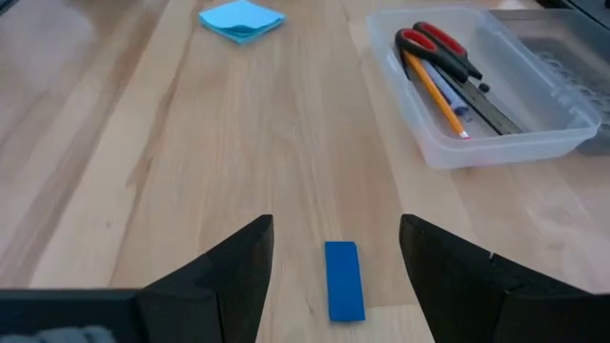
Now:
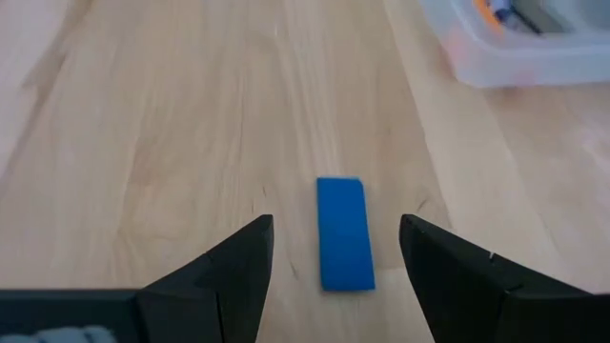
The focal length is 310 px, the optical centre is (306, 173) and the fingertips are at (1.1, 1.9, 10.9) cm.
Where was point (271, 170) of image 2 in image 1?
[293, 238]
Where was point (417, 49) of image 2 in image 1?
[398, 141]
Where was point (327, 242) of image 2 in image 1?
[333, 288]
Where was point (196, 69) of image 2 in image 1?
[238, 163]
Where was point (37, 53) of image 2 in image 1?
[134, 160]
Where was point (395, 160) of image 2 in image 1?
[380, 228]
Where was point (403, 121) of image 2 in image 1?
[387, 197]
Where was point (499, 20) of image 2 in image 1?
[459, 118]
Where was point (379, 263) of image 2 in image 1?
[368, 303]
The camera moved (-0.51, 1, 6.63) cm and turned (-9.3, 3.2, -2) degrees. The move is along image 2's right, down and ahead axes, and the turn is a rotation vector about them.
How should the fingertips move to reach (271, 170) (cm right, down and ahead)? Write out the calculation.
Same point in image 1: (293, 238)
Lens distortion: small
Corrected for the turn = (293, 238) rotated by (9.3, -3.2, 2) degrees = (275, 186)
Disparity in y = 186 − 170 = 16 px
Pixels from centre = 186 − 173 = 13 px
Depth = (focal length × move down − pixels from centre × move ahead) / disparity = (310 × 1 − 13 × 6.63) / 16 = (310 − 86.19) / 16 = 223.81 / 16 = 14.0 cm
Right of the camera = (x − centre x) × depth / focal length = (271 − 306) × 14.0 / 310 = -1.6 cm
Down from the camera = (y − centre y) × depth / focal length = (170 − 173) × 14.0 / 310 = -0.1 cm
Offset = (right, down, depth) − fingertips = (-1.6, -0.1, 14.0) − (1.1, 1.9, 10.9) = (-2.7, -2.0, 3.1) cm
Would the fingertips close on that exact spot? no
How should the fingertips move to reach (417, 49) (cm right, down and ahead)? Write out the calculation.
Same point in image 1: (398, 141)
Lens distortion: small
Corrected for the turn = (398, 141) rotated by (9.3, -3.2, 2) degrees = (384, 93)
Disparity in y = 93 − 49 = 44 px
Pixels from centre = 93 − 173 = -80 px
Depth = (focal length × move down − pixels from centre × move ahead) / disparity = (310 × 1 − (-80) × 6.63) / 44 = (310 − (-530.4)) / 44 = 840.4 / 44 = 19.1 cm
Right of the camera = (x − centre x) × depth / focal length = (417 − 306) × 19.1 / 310 = 6.8 cm
Down from the camera = (y − centre y) × depth / focal length = (49 − 173) × 19.1 / 310 = -7.6 cm
Offset = (right, down, depth) − fingertips = (6.8, -7.6, 19.1) − (1.1, 1.9, 10.9) = (5.7, -9.5, 8.2) cm
Would the fingertips close on that exact spot? no
